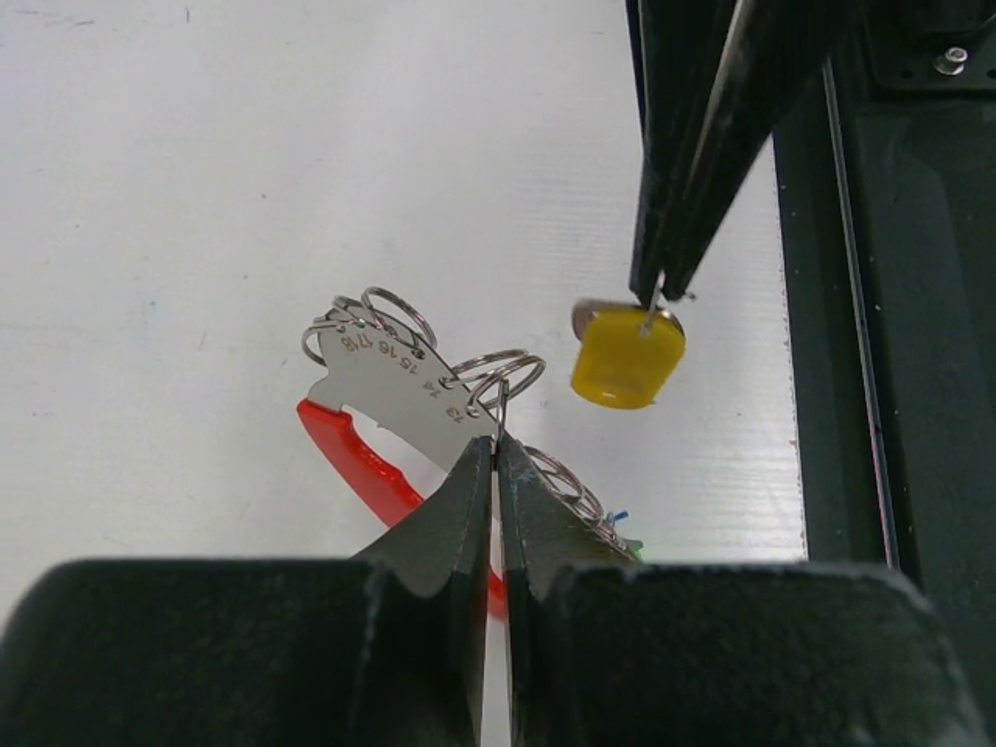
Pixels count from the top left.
<question>Tell me how wide the yellow-capped key near [626, 358] is.</question>
<answer>Approximately 23 millimetres</answer>
